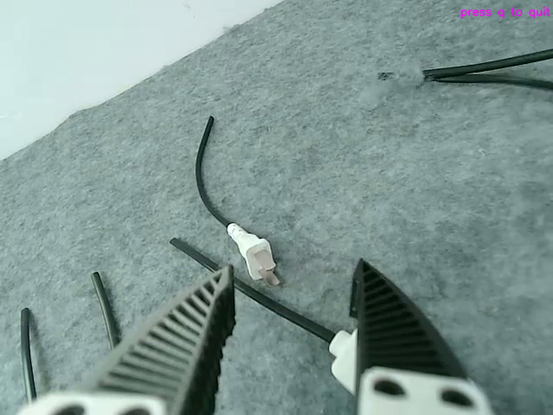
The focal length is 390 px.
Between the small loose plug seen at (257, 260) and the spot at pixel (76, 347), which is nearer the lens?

the small loose plug seen at (257, 260)

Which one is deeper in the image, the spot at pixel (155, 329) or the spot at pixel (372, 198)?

the spot at pixel (372, 198)

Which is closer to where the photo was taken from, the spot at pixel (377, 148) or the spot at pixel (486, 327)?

the spot at pixel (486, 327)

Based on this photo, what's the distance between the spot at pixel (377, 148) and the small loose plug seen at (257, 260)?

10.3 cm

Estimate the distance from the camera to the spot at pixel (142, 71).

40.8 cm

